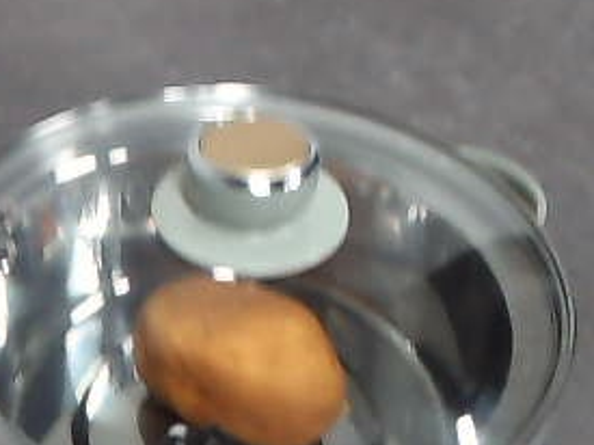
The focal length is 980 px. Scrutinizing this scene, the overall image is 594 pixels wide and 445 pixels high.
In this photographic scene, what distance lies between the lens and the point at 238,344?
396 millimetres

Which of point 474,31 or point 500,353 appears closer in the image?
point 500,353

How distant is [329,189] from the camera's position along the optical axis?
351 millimetres

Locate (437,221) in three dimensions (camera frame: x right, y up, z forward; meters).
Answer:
(0.058, 0.000, 0.419)

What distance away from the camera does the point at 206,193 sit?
0.328m

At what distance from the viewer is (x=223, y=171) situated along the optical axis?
32.5 centimetres

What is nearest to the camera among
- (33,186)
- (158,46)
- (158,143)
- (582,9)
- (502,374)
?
(502,374)

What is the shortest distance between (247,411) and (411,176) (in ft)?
0.401

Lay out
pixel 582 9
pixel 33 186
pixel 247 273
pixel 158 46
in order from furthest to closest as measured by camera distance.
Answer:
pixel 582 9 → pixel 158 46 → pixel 33 186 → pixel 247 273

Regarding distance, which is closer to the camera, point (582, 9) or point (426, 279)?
point (426, 279)

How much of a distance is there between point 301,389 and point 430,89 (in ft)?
1.229

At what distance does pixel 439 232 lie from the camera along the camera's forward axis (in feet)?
1.373

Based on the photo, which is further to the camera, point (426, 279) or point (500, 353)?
point (426, 279)

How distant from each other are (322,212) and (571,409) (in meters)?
0.233

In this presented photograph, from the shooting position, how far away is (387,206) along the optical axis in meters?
0.425

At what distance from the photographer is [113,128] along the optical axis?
16.88 inches

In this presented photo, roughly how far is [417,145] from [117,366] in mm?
166

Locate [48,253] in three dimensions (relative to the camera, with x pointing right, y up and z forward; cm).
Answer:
(-10.4, -1.3, 40.4)

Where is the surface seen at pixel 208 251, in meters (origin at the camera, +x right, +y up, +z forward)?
(-0.030, -0.010, 0.334)

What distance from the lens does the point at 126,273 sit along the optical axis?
1.414 feet

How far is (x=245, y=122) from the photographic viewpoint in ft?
1.135

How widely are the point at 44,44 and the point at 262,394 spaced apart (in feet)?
1.446

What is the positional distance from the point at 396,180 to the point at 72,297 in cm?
14.8
